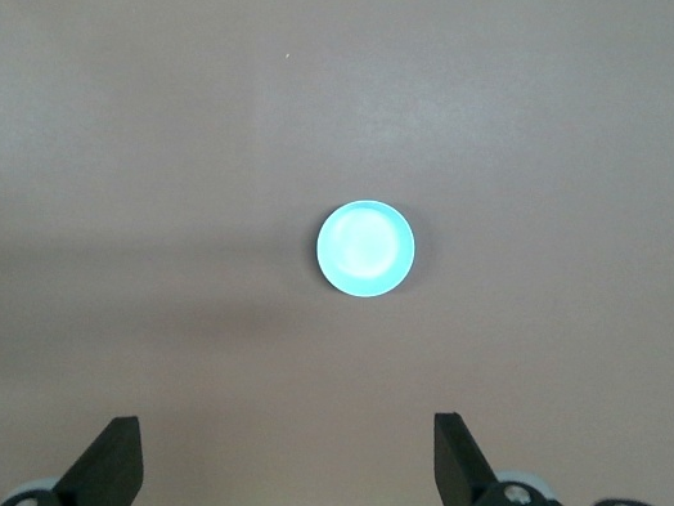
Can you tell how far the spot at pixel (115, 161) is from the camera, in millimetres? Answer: 625 millimetres
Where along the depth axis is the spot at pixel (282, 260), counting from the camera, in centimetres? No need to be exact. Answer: 65 centimetres
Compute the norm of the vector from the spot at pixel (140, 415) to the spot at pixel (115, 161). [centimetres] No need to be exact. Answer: 35 centimetres
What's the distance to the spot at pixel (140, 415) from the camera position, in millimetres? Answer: 681 millimetres
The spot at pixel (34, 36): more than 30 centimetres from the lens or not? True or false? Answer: True
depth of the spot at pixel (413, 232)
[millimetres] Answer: 650 millimetres
